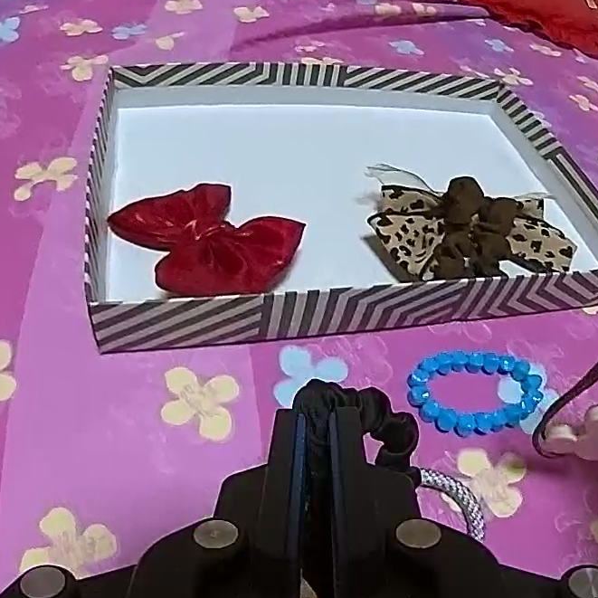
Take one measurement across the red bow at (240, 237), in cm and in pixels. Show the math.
True size ≈ 9.2 cm
Opposite edges: (134, 245), (302, 233)
Apparent size = √((302 − 134)² + (245 − 233)²) = 168 px
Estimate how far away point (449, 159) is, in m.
0.40
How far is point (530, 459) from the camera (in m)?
0.24
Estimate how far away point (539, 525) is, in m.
0.22
